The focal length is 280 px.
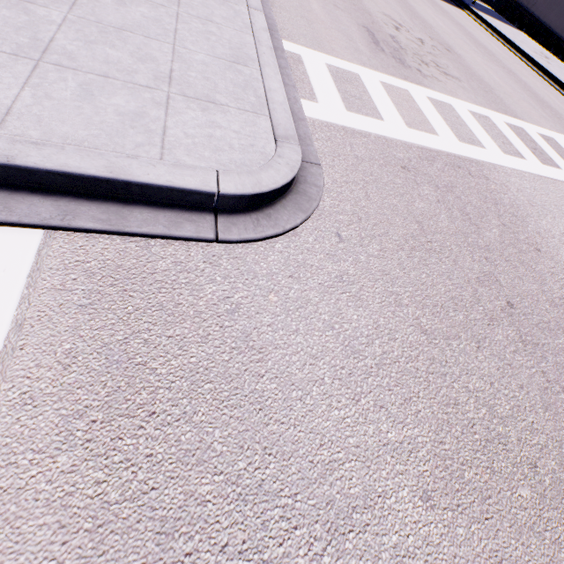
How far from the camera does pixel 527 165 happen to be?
6.66 meters

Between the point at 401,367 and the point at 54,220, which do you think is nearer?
the point at 54,220

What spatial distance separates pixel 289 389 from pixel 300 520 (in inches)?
31.5

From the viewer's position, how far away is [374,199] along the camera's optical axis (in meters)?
3.97

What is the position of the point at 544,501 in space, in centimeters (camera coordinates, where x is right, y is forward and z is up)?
(223, 239, -187)

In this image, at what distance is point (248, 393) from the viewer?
2121 millimetres

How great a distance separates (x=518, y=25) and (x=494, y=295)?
1444 inches

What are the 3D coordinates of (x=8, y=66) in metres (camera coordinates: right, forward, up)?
(-2.67, 2.75, 2.10)

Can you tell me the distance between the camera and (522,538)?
2182mm

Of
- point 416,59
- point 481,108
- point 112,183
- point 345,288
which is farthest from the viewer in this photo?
point 416,59

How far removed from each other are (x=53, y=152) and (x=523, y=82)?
17044 millimetres

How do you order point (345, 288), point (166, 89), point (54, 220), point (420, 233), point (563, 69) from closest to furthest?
1. point (54, 220)
2. point (345, 288)
3. point (166, 89)
4. point (420, 233)
5. point (563, 69)

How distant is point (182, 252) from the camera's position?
2.58 metres

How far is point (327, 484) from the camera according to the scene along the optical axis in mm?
1970

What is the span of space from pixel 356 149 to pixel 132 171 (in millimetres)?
3450

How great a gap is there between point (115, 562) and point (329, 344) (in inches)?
75.3

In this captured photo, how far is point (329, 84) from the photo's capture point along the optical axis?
557cm

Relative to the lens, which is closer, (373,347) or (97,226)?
(97,226)

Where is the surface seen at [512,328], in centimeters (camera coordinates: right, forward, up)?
(281, 344, -56)

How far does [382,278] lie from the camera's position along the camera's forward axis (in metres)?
3.19

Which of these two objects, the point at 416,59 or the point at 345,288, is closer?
the point at 345,288

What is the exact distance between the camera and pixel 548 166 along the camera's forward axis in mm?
7066

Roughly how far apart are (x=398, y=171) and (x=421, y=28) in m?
11.1
